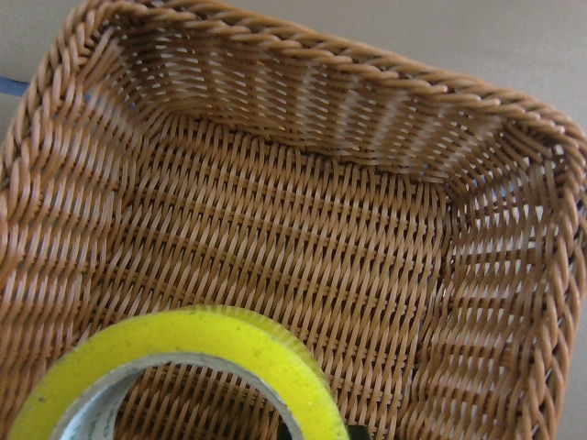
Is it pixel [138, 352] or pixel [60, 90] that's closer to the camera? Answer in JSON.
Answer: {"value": "pixel [138, 352]"}
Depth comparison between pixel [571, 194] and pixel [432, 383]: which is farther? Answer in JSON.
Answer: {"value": "pixel [432, 383]"}
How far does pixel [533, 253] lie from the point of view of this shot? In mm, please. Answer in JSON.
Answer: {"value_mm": 170}
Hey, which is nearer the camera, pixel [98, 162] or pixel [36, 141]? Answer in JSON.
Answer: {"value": "pixel [36, 141]"}
